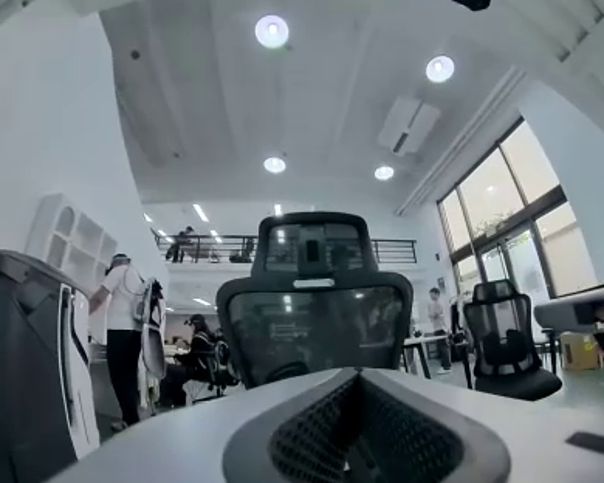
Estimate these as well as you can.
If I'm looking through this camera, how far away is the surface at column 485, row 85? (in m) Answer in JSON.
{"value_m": 3.59}

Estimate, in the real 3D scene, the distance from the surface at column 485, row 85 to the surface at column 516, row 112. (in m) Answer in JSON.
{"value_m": 0.90}

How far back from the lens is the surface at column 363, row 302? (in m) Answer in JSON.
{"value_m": 0.56}

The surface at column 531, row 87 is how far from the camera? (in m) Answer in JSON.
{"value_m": 2.69}

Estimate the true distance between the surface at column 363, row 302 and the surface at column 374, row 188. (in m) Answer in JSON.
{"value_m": 7.38}

